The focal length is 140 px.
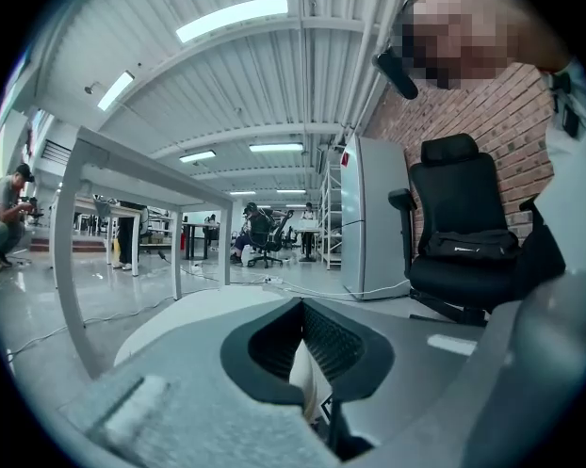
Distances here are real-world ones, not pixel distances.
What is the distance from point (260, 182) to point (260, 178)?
129 millimetres

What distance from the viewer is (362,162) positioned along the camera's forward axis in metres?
1.068

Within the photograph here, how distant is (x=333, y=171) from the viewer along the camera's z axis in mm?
2478

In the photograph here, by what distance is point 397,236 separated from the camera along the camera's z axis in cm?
103.0

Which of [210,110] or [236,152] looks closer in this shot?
[210,110]

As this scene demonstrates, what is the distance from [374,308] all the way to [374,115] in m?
2.533

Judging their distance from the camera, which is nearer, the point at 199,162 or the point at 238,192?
the point at 199,162

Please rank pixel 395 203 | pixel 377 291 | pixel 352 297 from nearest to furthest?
1. pixel 395 203
2. pixel 377 291
3. pixel 352 297

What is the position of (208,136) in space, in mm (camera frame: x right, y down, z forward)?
(-1984, -2249, 2645)

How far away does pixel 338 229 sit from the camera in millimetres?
2818

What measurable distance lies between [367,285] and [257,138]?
3.578 meters

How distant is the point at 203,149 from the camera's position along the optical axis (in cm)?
309.0

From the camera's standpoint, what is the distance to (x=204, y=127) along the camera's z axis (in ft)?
7.886

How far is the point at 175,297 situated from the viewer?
87.5cm

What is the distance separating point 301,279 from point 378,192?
130.2cm

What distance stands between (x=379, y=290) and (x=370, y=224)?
21.58 inches

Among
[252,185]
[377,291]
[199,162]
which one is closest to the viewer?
[377,291]

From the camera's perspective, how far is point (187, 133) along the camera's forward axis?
2.473m

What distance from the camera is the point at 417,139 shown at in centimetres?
86.6

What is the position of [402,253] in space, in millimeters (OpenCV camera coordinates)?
(929, 177, 1022)

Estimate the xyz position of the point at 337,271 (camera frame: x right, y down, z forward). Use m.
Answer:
(0.706, 0.604, 2.167)

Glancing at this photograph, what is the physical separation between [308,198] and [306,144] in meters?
1.830
